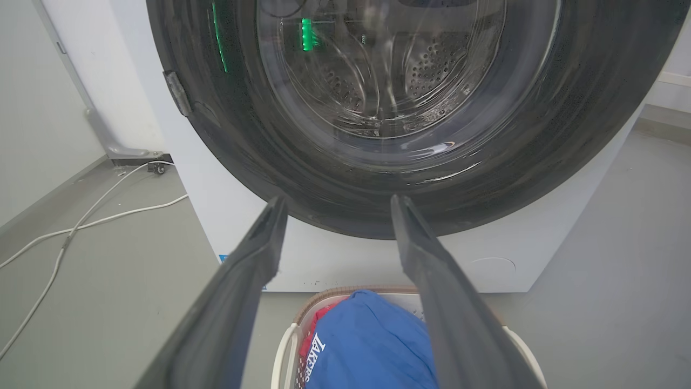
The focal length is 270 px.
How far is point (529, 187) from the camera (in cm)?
31.7
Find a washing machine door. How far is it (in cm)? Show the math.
Pixel: (259, 134)
Endpoints: (189, 119), (626, 119)
Size in the image = 626 - 189 = 437 px
True size ≈ 46.7 cm
Depth = focal length * true size / size in the image = 270 * 46.7 / 437 = 28.9 cm
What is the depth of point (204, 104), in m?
0.283
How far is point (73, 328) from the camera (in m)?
0.518
